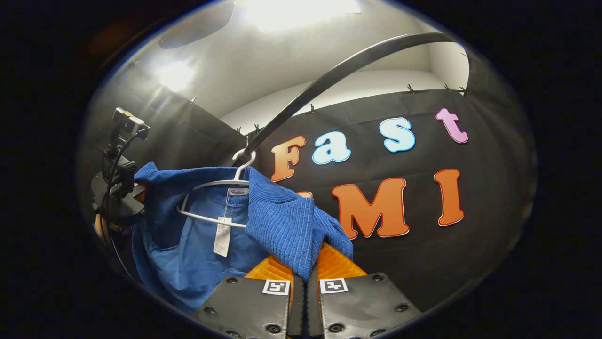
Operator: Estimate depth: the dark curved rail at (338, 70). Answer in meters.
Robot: roughly 0.13 meters
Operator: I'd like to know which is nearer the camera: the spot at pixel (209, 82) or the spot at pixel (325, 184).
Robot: the spot at pixel (325, 184)
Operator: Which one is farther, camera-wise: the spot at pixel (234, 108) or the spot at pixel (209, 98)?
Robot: the spot at pixel (234, 108)
